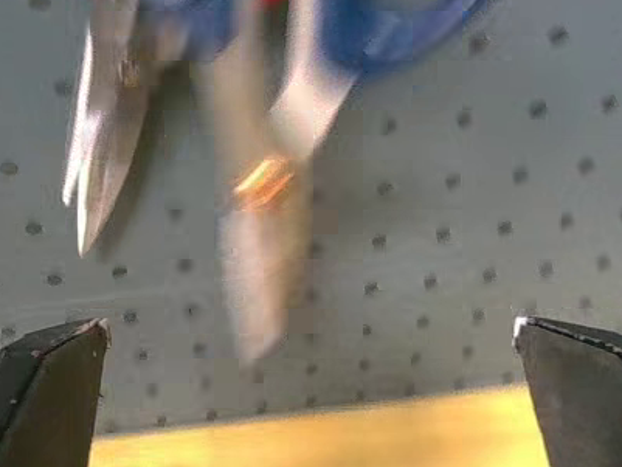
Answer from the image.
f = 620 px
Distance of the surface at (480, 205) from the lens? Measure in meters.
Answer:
~0.227 meters
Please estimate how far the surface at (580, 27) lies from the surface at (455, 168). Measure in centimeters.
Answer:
~5.5 centimeters
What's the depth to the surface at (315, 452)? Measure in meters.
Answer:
~0.279 meters
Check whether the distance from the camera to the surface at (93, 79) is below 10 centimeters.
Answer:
nope
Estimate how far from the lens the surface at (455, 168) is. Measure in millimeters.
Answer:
~215 millimeters
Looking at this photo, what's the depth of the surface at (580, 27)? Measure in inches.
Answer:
~7.5 inches
